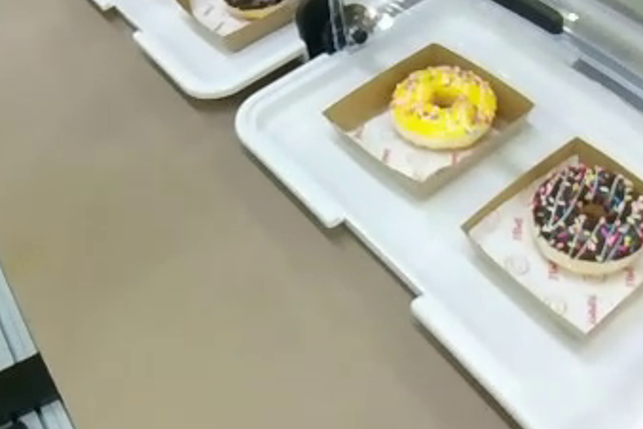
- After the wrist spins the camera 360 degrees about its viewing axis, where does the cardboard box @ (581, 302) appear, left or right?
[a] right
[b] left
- [a] right
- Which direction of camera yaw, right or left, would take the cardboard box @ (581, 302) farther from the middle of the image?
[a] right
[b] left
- [b] left
